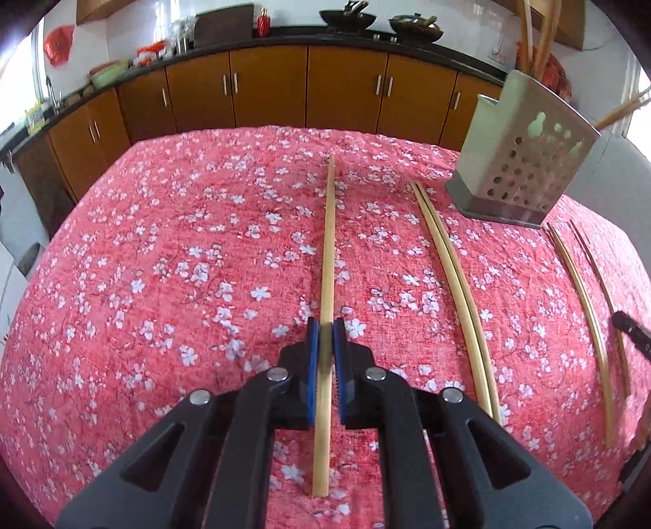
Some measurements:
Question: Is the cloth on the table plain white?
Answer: No, it's pink-red with flowers.

Question: does the worktop located at column 163, row 244 exceed 0.21 meters in distance from the camera
Answer: no

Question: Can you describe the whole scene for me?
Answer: A dark two-fingered gripper reaches over a table covered with a pink-red floral cloth, where several long wooden sticks like chopsticks are laid out. A pale grey-green holder with holes in it stands on the table with wooden utensils above it. Behind the table is a kitchen with brown cabinets, a dark counter and pans.

Question: Not the pixel distance, the real one: how far is the point located at column 525, row 163 from the pale chopstick located at column 328, row 244 (m)?
Answer: 0.186 meters

Question: From the camera, how far is the point at column 257, row 230 (m)?
Answer: 0.174 meters

Question: How far away does the point located at column 525, row 163 sit from the point where this was shot (m)?
Answer: 0.149 meters

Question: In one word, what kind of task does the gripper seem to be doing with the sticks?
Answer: Grasping

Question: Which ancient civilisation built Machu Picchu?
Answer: The Inca built Machu Picchu in the 15th century.

